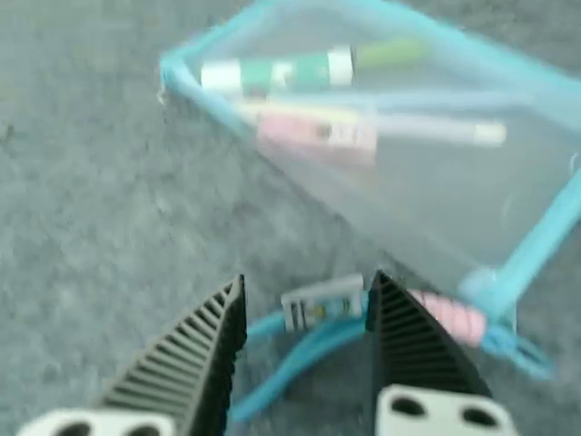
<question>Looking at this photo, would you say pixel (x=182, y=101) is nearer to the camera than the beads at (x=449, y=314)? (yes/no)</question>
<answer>no</answer>
